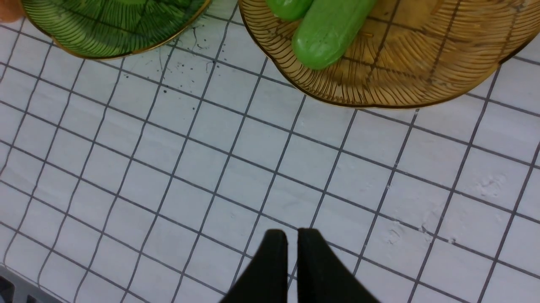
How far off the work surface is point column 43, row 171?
Around 0.0 cm
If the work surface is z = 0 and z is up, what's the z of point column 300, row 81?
Around 2.2 cm
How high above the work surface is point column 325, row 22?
Around 4.6 cm
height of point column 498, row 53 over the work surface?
Around 2.8 cm
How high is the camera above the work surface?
Around 34.6 cm
